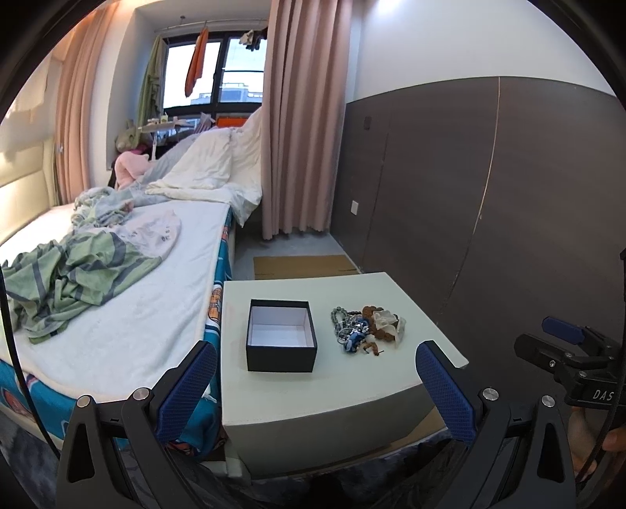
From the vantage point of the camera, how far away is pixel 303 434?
1.041 feet

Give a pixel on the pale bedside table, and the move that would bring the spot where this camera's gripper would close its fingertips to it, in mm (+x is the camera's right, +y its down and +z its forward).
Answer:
[273, 396], offset (-59, 145, 183)

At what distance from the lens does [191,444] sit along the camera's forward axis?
0.26m

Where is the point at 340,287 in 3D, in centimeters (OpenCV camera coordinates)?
(6.5, 3.8, 59.5)

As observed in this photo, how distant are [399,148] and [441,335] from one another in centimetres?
103.4

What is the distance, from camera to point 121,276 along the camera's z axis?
48.3 cm

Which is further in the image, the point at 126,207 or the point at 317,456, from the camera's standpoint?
the point at 126,207

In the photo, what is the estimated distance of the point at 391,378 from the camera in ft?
1.18

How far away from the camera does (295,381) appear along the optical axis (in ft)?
1.13

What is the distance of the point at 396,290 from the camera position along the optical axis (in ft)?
1.99

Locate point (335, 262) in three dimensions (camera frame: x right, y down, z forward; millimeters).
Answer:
(145, -65, 1706)

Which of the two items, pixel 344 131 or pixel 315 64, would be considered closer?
pixel 315 64

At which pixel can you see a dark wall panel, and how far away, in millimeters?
(488, 195), 635 millimeters

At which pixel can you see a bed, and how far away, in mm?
(117, 313), 385 mm

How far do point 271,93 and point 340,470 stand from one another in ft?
6.66

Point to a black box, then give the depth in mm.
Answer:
[281,340], 419 mm

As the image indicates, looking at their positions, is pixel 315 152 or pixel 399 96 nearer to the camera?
pixel 399 96

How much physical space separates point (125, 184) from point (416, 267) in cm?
205.7

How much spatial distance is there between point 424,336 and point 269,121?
5.309 ft

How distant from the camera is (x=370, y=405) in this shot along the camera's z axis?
32.2 centimetres

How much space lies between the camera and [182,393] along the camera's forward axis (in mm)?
73
